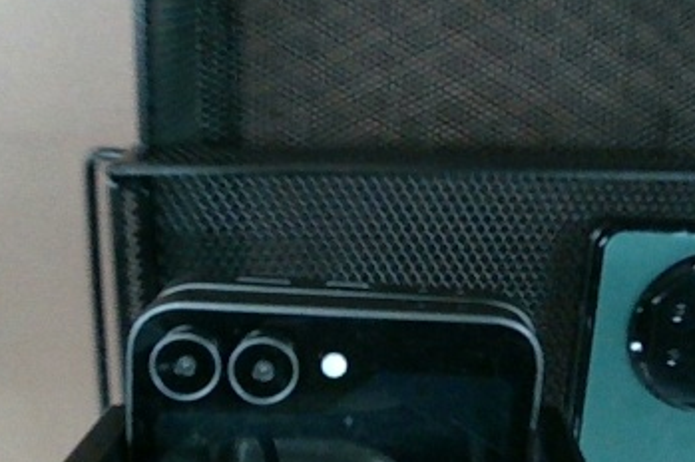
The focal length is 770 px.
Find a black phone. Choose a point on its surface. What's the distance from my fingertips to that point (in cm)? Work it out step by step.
Where the fingertips would meet: pixel (340, 437), depth ≈ 16.4 cm
Black phone: pixel (331, 433), depth ≈ 14.1 cm
Forward = object depth - fingertip depth = 14.1 - 16.4 = -2.3 cm
Right of the fingertips ≈ 0.0 cm
Down from the fingertips ≈ -0.9 cm
Straight-line distance = √(forward² + right² + down²) = √((-2.3)² + 0.0² + (-0.9)²) = 2.5 cm
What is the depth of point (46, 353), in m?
0.349
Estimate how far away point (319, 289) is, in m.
0.145
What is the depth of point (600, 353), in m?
0.213
